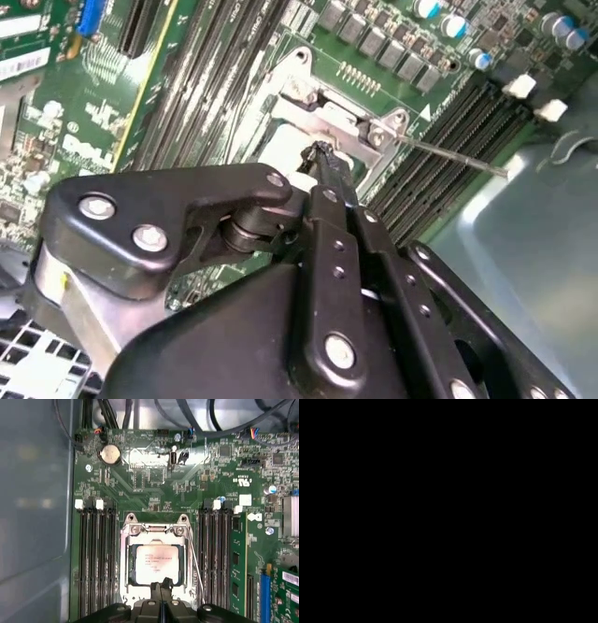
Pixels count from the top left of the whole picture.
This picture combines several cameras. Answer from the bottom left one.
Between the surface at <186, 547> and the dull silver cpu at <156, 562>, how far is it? 3.5 cm
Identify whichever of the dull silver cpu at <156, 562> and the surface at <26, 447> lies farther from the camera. The dull silver cpu at <156, 562>
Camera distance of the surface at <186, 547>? 19.5 cm
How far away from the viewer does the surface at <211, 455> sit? 20.1 cm
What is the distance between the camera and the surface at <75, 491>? 19.9 cm
